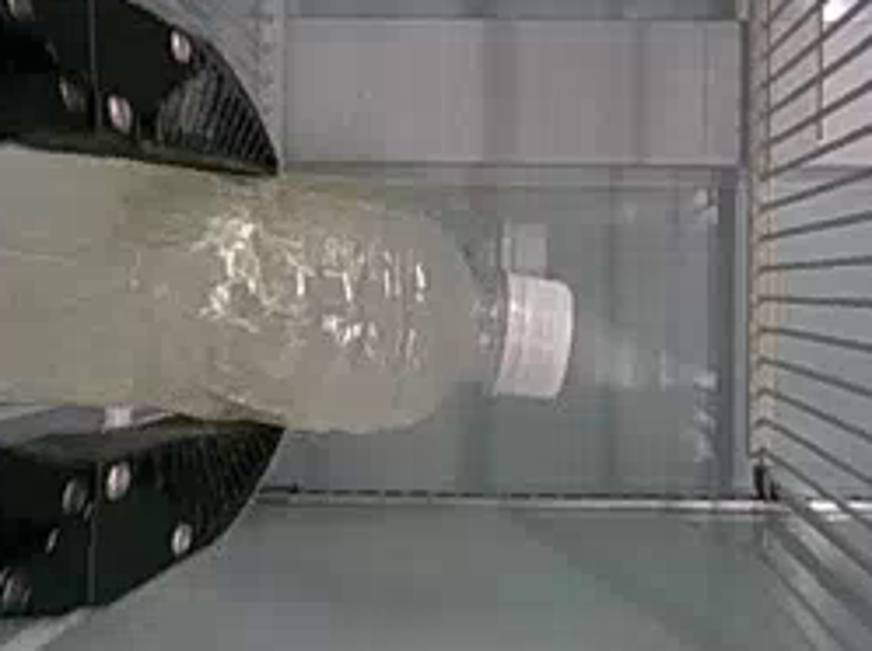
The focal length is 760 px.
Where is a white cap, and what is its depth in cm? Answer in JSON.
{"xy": [541, 299], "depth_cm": 19.0}
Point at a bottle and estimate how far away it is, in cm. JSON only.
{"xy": [106, 281], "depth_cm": 15.7}
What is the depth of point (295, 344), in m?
0.163
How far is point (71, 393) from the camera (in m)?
0.157
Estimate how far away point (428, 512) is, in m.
0.398
